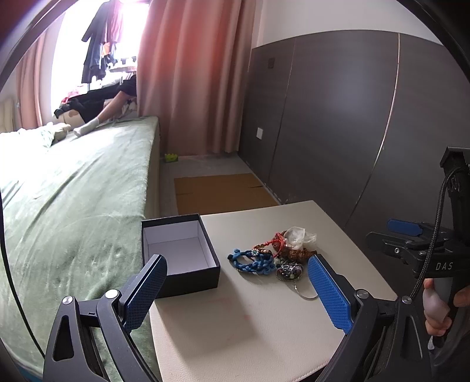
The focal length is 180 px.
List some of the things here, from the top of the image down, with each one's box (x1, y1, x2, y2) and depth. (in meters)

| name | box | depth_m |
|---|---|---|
| green toy | [164, 154, 178, 163] | 1.583 |
| brown cardboard sheet | [174, 173, 278, 215] | 1.236 |
| black open box | [142, 214, 220, 298] | 0.318 |
| clear plastic bag | [284, 227, 317, 251] | 0.329 |
| blue braided bracelet | [227, 249, 276, 275] | 0.291 |

